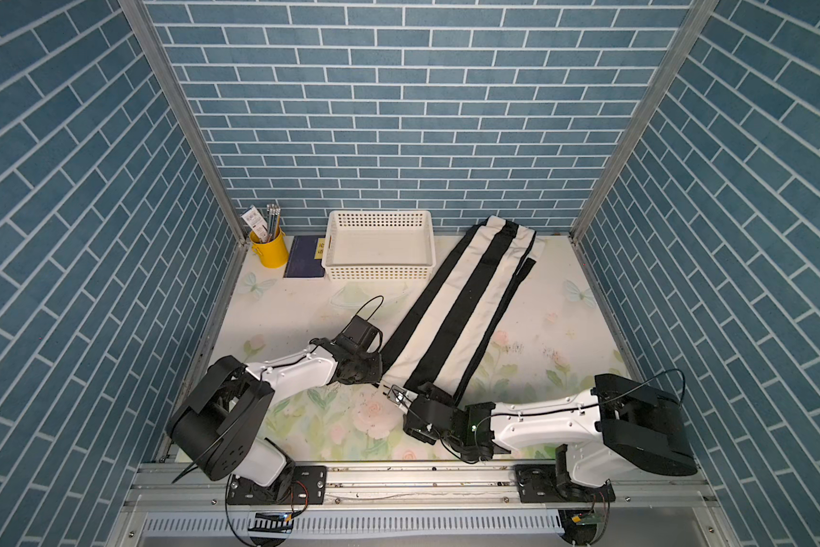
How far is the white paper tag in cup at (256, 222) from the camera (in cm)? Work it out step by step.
Endpoints: (246, 208), (267, 236)
Real size ≈ 10.3 cm
Apparent size = sqrt((267 - 246)^2 + (236 - 208)^2) = 35 px
Focal length ≈ 350 px
Depth = focal length * real size / apparent size = 350 * 10.3 / 35 = 103.0 cm
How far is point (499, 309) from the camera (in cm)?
101.7
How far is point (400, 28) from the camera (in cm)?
78.2
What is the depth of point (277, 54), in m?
0.825
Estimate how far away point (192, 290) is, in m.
0.974
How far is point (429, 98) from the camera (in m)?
0.904
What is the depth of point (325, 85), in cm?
88.2
